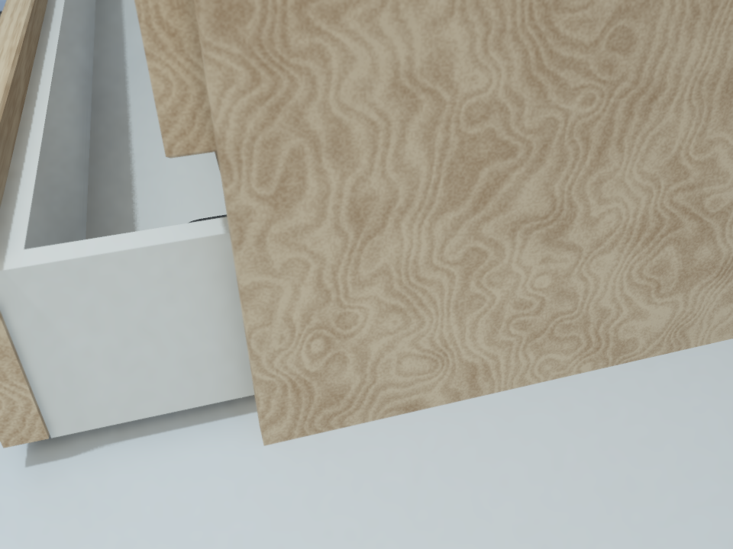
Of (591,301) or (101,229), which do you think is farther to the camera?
(101,229)

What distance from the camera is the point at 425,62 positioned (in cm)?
16.2

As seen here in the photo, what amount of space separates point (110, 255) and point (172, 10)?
6.3 cm

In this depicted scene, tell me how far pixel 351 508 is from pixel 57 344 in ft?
0.29

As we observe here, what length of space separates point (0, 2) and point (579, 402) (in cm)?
58.1

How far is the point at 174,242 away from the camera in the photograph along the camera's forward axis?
0.609 feet

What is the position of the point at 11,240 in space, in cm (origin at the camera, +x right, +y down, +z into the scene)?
(-9.0, -0.9, 18.8)

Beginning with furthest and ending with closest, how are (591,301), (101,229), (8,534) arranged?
(101,229), (591,301), (8,534)

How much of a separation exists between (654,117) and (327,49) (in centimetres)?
8.8

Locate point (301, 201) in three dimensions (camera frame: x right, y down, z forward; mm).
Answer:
(-15, -17, 173)

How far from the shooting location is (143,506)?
0.20 metres

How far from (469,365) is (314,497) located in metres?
0.06

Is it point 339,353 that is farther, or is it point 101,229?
point 101,229

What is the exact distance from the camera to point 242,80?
153mm

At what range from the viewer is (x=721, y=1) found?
17.4cm

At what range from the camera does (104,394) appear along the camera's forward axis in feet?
0.68

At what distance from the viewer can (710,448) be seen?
0.695ft

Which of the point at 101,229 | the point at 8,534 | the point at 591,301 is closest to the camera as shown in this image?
the point at 8,534

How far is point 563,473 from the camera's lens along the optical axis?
206 mm

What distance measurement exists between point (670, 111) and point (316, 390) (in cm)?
12.0

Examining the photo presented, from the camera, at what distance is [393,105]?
166 millimetres

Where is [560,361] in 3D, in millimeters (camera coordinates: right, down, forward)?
(61, 27, 232)

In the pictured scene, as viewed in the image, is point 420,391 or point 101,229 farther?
point 101,229
